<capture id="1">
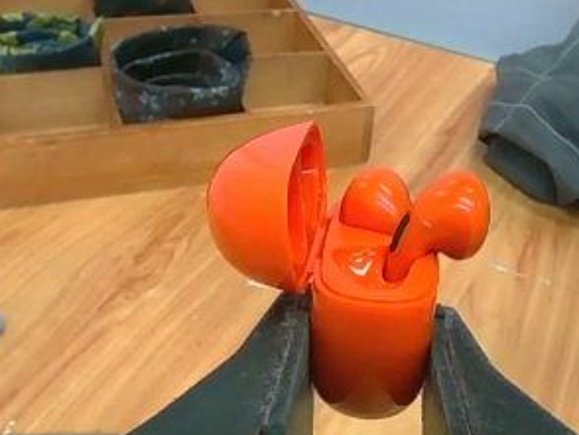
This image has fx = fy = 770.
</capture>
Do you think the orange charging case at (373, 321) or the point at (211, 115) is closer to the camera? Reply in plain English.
Closer: the orange charging case at (373, 321)
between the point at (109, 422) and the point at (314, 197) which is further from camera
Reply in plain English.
The farther one is the point at (109, 422).
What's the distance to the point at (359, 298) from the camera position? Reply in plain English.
I'd estimate 11.5 centimetres.
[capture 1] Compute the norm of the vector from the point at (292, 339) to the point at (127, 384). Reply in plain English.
Roughly 29.5 centimetres.
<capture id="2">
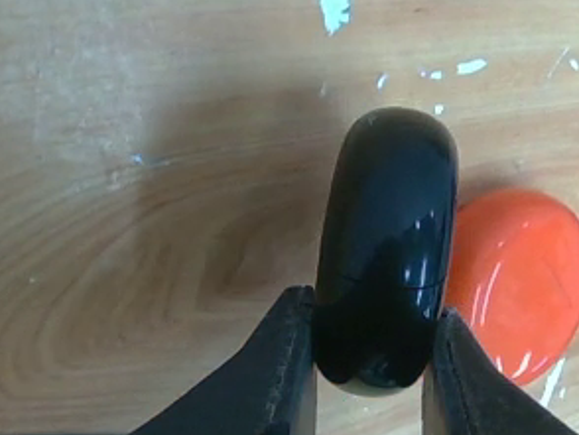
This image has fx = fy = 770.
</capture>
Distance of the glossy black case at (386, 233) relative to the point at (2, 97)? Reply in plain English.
Estimated: 6.2 centimetres.
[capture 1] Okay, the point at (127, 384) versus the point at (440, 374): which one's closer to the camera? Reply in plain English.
The point at (440, 374), I think.
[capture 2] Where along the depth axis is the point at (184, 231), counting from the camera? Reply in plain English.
I'd estimate 14.3 centimetres.
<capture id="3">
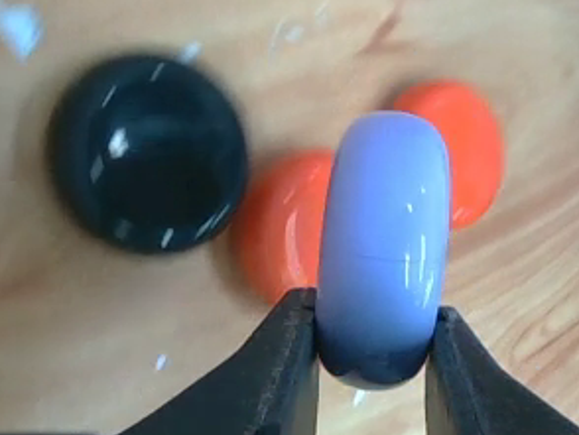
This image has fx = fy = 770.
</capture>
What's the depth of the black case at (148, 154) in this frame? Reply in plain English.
Somewhere near 17.5 centimetres.
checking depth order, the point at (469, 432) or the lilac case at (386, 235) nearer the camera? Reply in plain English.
The point at (469, 432), it seems.
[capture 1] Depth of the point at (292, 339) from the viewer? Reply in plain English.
It's about 11.8 centimetres away.
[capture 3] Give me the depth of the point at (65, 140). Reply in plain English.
That's 16.8 centimetres.
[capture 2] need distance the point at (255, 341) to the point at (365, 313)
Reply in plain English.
Estimated: 1.8 centimetres.
